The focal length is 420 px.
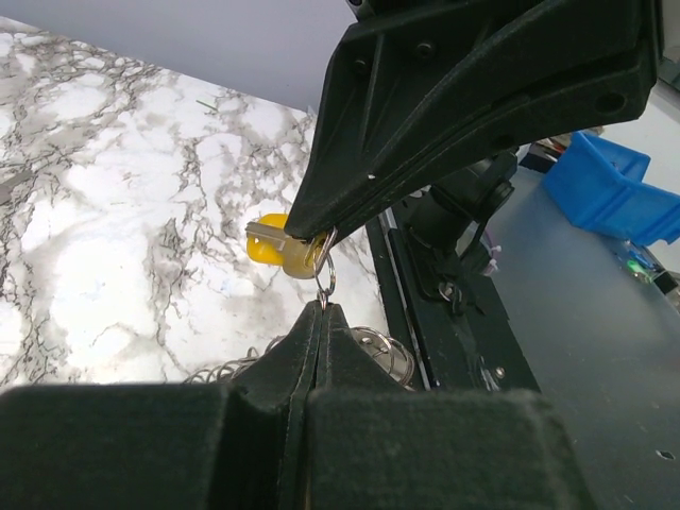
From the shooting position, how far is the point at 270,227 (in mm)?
170

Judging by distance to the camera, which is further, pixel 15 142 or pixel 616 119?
pixel 15 142

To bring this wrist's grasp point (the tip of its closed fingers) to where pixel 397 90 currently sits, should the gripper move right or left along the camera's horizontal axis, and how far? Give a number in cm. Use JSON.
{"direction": "right", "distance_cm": 2.6}

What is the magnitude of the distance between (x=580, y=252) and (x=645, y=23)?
0.636 m

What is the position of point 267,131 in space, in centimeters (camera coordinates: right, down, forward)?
(-10.2, -17.3, 55.7)

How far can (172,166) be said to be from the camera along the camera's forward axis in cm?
43.6

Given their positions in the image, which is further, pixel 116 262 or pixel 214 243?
pixel 214 243

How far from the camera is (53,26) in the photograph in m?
0.542

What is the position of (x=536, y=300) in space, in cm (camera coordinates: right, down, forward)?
(24.5, 5.1, 52.4)

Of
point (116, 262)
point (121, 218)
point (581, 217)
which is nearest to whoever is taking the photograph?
point (116, 262)

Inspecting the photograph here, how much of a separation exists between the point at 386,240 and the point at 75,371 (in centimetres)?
33.6

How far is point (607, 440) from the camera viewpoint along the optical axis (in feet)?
1.327

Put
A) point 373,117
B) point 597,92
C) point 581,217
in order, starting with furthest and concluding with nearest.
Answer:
point 581,217
point 373,117
point 597,92

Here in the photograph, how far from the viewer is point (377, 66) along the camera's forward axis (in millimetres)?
147

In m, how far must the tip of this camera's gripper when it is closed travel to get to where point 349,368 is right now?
0.063

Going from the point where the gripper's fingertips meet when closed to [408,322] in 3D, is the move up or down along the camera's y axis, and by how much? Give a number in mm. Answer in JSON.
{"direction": "down", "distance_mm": 44}

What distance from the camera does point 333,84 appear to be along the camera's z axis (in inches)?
6.40

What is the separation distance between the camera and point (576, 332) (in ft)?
1.678

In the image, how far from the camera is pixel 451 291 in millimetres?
459

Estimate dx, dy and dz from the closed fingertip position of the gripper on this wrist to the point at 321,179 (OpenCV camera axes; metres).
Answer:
(-0.002, -0.049, 0.007)

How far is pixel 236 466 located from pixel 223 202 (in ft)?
1.347

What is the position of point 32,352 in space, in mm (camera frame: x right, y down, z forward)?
(-198, 59, 262)

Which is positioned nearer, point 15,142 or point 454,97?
point 454,97

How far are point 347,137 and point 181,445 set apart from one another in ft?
0.464

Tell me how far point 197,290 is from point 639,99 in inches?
12.28

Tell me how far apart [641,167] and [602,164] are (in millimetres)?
211

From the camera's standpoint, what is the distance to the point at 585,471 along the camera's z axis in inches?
14.47
